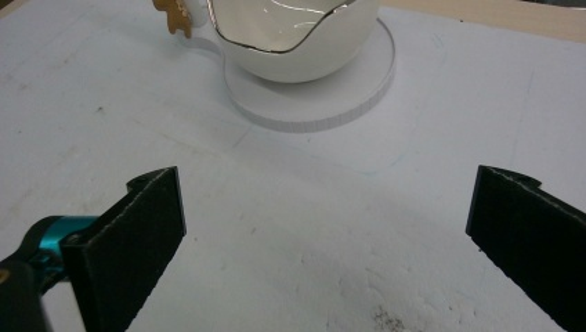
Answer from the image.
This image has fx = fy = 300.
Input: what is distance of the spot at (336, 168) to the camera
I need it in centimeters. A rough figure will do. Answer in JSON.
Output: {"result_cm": 24}
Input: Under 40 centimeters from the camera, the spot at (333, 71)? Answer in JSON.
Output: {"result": true}
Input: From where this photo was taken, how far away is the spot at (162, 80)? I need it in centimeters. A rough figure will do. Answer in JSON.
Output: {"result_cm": 32}
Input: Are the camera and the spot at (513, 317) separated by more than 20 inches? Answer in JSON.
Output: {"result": false}
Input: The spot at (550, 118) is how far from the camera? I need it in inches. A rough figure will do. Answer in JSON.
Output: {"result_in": 9}
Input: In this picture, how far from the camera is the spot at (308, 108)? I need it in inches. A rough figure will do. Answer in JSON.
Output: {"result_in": 10}
